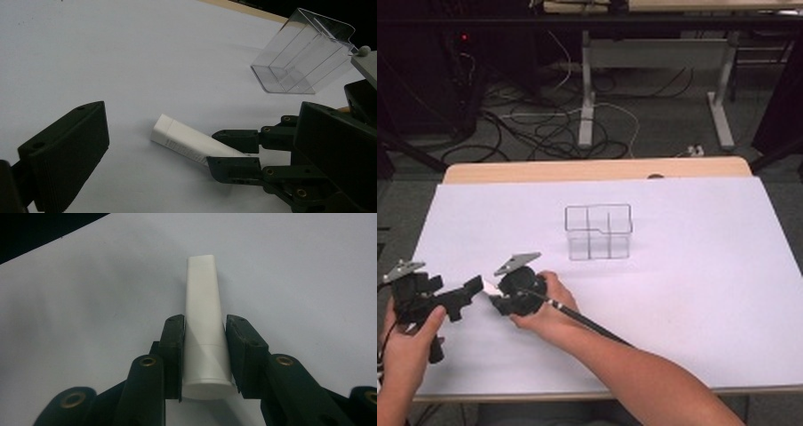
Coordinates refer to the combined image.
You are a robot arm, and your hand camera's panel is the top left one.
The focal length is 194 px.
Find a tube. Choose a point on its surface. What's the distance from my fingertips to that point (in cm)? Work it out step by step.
Where the fingertips would meet: at (205, 110), depth ≈ 11.2 cm
Tube: at (187, 143), depth ≈ 16.6 cm
Ahead = object depth - fingertip depth = 16.6 - 11.2 = 5.4 cm
Right of the fingertips ≈ -1.1 cm
Down from the fingertips ≈ 3.0 cm
Total distance = √(ahead² + right² + down²) = √(5.4² + (-1.1)² + 3.0²) = 6.3 cm
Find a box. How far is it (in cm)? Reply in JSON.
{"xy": [303, 58], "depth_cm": 25.1}
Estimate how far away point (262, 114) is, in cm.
25.7
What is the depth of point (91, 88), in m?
0.18
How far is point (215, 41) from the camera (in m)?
0.32
